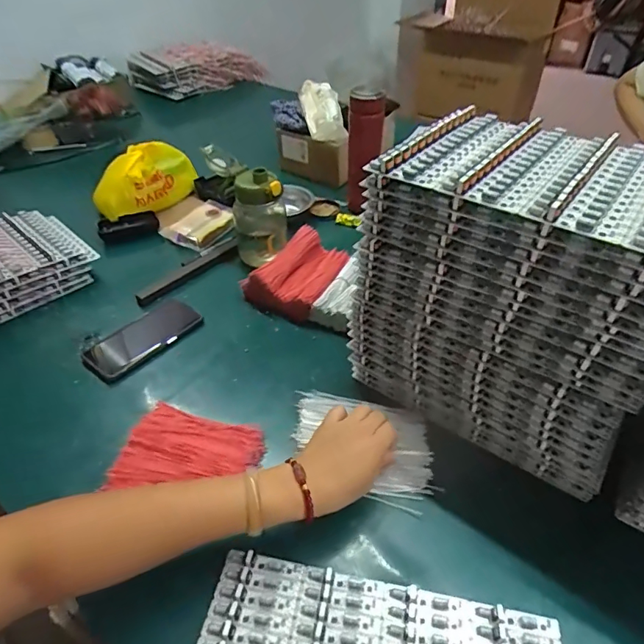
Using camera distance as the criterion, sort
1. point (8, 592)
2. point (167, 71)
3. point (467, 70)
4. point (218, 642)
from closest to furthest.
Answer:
point (8, 592), point (218, 642), point (167, 71), point (467, 70)

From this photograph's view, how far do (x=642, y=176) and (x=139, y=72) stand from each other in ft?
5.15

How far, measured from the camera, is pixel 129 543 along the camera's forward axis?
1.254 feet

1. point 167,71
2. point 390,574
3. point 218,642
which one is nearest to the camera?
point 218,642

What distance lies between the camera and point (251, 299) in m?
0.73

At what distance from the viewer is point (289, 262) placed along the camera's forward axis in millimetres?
742

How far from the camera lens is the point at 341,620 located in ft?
1.33

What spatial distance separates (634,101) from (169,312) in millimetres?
1170

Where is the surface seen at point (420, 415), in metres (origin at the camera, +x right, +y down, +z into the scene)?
(0.121, 0.115, 0.570)

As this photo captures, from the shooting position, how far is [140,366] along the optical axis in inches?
25.04

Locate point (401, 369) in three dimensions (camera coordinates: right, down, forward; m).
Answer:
(0.096, 0.057, 0.558)

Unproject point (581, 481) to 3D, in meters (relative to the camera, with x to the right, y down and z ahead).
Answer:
(0.267, 0.164, 0.477)

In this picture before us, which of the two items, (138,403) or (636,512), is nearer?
(636,512)

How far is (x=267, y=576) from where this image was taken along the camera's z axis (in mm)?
433

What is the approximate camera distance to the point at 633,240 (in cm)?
33.4

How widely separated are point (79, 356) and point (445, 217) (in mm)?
537

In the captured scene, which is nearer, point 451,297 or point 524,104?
point 451,297

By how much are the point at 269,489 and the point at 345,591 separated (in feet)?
0.39

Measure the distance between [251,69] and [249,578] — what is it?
1448 millimetres

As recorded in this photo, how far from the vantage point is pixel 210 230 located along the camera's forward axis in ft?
2.88

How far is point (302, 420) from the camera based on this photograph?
1.824ft

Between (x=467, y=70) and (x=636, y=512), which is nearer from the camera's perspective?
(x=636, y=512)

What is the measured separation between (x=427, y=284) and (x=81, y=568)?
15.39 inches
